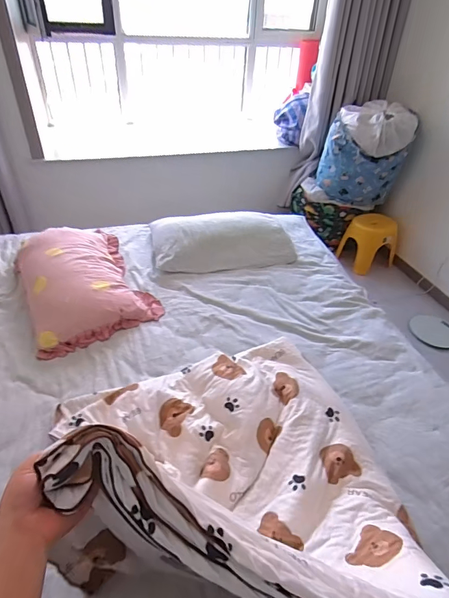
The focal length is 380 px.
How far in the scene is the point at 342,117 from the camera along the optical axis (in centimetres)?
241.4

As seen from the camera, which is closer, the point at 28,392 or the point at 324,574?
the point at 324,574

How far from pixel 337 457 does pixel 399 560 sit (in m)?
0.287

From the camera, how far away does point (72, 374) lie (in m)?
1.190

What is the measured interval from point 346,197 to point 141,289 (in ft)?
5.864

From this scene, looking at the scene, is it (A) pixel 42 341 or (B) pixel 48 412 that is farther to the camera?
(A) pixel 42 341

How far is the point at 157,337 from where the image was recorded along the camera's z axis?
4.435 feet

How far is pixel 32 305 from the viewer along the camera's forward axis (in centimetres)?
138.9

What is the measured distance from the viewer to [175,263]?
1.639 m

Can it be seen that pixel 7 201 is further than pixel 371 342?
Yes

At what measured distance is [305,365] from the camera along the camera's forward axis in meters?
1.217

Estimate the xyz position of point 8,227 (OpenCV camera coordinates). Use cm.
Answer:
(-142.4, -47.2, 247.2)

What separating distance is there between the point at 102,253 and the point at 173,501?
1.360 metres

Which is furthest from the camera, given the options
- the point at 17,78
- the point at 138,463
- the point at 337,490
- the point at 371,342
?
the point at 17,78

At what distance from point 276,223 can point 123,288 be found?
0.855 m

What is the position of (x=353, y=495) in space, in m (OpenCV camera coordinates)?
(0.300, 0.459, 0.875)

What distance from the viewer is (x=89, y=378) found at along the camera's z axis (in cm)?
118.4

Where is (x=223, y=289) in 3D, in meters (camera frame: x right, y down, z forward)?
(-0.004, -0.040, 1.601)

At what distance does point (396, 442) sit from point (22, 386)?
112.1 centimetres

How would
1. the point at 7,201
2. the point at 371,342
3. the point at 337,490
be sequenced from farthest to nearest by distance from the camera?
the point at 7,201 → the point at 371,342 → the point at 337,490

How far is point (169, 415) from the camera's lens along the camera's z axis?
3.465 ft

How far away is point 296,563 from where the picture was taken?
18.91 inches

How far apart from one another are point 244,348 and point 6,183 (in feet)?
6.340
